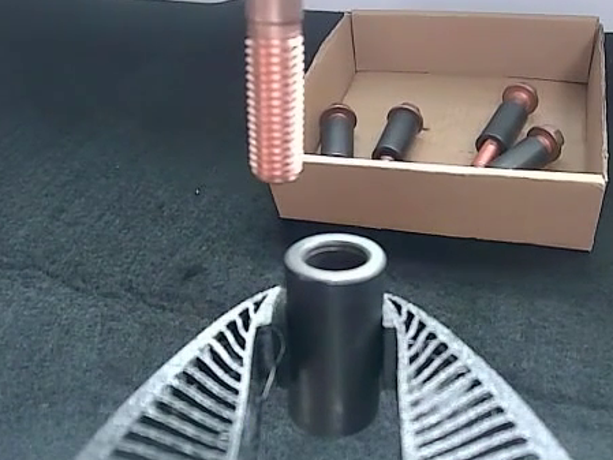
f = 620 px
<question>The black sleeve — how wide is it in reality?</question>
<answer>0.019 meters</answer>
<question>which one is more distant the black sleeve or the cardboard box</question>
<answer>The cardboard box</answer>
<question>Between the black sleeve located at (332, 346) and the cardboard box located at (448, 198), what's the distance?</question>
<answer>0.169 meters</answer>
